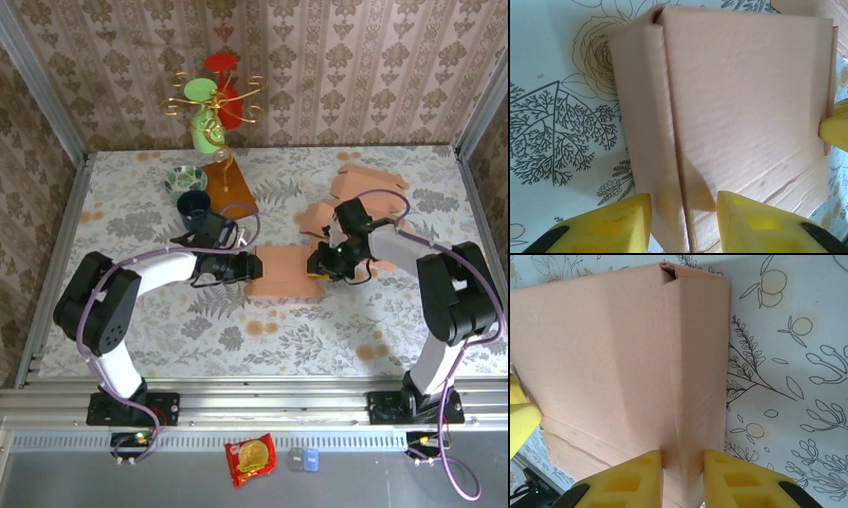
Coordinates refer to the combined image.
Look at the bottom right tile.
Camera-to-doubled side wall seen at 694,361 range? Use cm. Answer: About 7 cm
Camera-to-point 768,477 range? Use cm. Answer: About 6 cm
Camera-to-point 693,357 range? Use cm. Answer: About 7 cm
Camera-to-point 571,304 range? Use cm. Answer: About 9 cm
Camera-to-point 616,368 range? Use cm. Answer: About 9 cm
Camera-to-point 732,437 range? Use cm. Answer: About 12 cm
